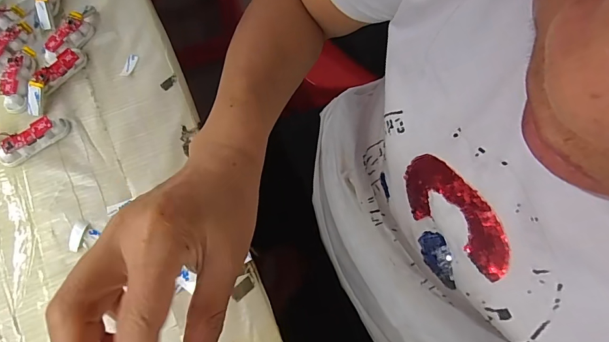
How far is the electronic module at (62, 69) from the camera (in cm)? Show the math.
Edge pixels: (37, 84), (82, 50)
True size: about 5.6 cm
Size in the image = sqrt((82 - 37)^2 + (84 - 50)^2) = 56 px
Focal length: about 380 px
Distance from the camera = focal length * true size / size in the image = 380 * 5.6 / 56 = 38.0 cm
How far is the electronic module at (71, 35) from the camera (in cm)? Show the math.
Edge pixels: (96, 9), (45, 62)
True size: about 7.7 cm
Size in the image = sqrt((96 - 45)^2 + (62 - 9)^2) = 74 px
Distance from the camera = focal length * true size / size in the image = 380 * 7.7 / 74 = 39.5 cm
